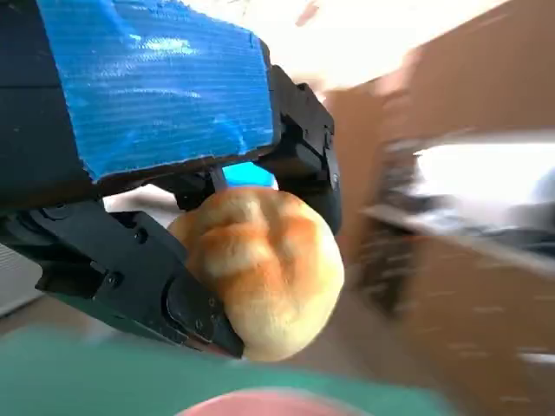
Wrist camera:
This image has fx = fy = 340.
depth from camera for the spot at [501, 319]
172.6 centimeters.
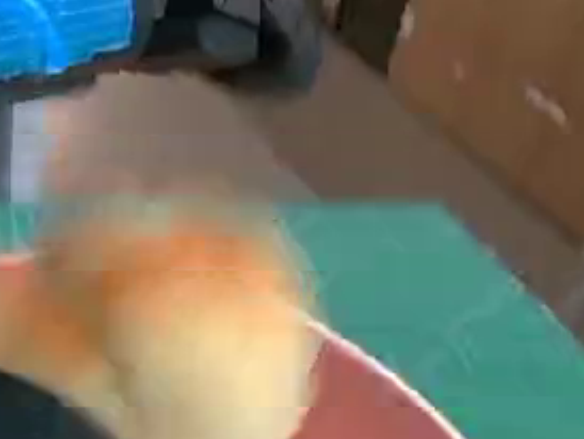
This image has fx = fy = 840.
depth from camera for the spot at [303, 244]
48.1 centimeters.
